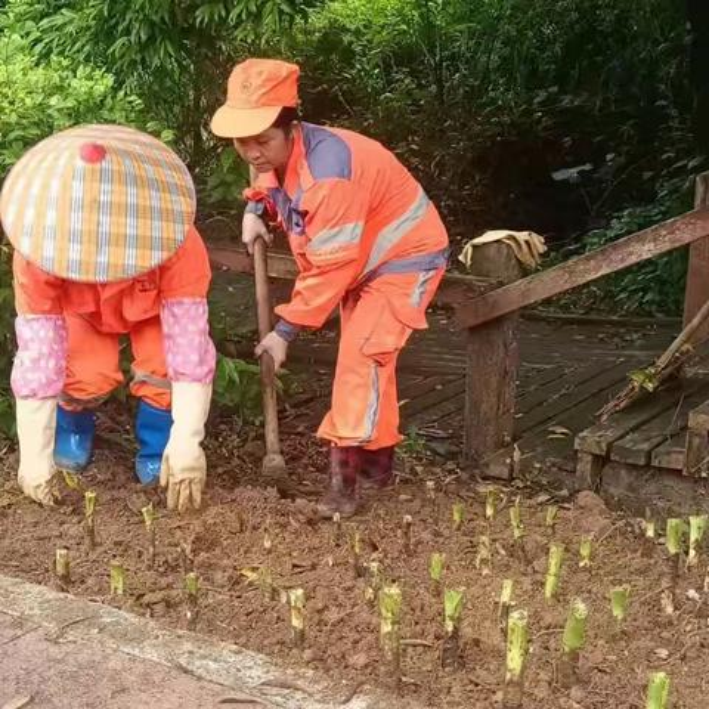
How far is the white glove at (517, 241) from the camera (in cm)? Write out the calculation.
Opposite edges: (462, 249), (546, 250)
Physical size ≈ 31.6 cm
Size in the image = sqrt((546 - 462)^2 + (250 - 249)^2) = 84 px
Focal length ≈ 1150 px
Distance from the camera = focal length * physical size / size in the image = 1150 * 31.6 / 84 = 432.6 cm
